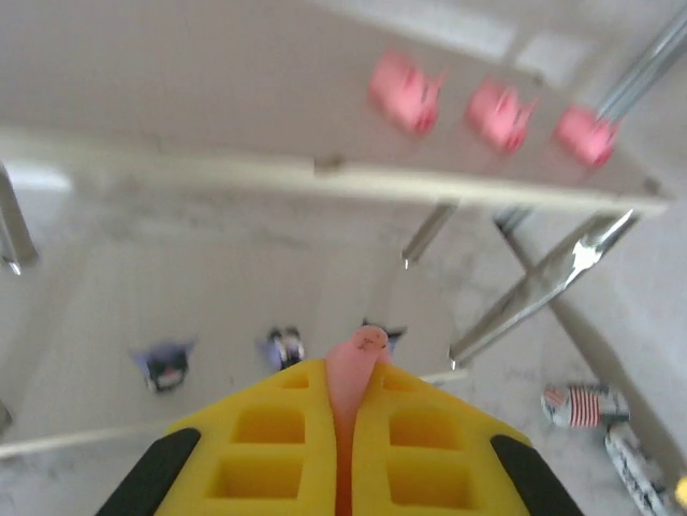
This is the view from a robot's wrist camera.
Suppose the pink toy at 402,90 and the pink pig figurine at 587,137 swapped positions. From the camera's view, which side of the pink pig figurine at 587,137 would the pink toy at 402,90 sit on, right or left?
Right

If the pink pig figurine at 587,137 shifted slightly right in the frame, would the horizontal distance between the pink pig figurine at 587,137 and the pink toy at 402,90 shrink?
No

